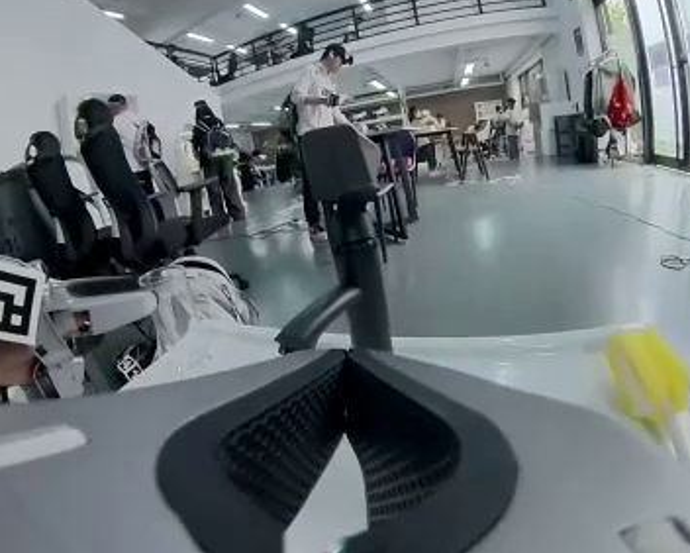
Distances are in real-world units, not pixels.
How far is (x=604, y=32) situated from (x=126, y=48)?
6827mm

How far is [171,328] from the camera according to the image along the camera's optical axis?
0.91m

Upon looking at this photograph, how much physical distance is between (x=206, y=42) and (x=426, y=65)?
235.32 inches

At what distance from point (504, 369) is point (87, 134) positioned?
1644 millimetres

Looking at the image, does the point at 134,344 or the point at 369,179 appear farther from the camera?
the point at 369,179

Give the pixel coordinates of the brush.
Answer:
(647, 377)

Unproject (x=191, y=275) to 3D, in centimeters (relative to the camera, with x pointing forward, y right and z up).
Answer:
(96.8, -52.8, -1.3)

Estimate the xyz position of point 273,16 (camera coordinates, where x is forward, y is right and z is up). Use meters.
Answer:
(5.314, -1.824, 6.198)

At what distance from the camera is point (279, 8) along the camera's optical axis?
202.31 inches

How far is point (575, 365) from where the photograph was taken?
0.830 ft

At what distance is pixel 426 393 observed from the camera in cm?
8.8

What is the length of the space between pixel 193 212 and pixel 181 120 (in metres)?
3.59

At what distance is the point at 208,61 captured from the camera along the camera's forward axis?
5873 mm

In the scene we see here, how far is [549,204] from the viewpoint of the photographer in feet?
7.09

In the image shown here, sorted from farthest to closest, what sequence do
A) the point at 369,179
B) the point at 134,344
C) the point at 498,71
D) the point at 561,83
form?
the point at 498,71, the point at 561,83, the point at 369,179, the point at 134,344

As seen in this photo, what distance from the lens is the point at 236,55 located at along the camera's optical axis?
579.7 centimetres

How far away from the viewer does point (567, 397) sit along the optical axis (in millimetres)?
231

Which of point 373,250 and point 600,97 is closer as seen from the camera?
point 373,250
